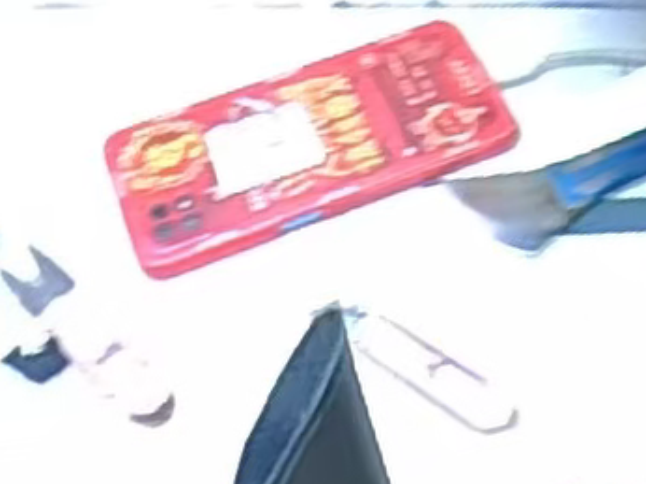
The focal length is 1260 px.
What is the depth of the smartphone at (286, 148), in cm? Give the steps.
Opposite edges: (121, 218), (496, 81)
True span across the line of sight ≈ 16.3 cm
Span in pixels = √((496 − 121)² + (218 − 81)²) = 399 px
Depth = focal length × true span ÷ span in pixels = 1260 × 16.3 ÷ 399 = 51.5 cm
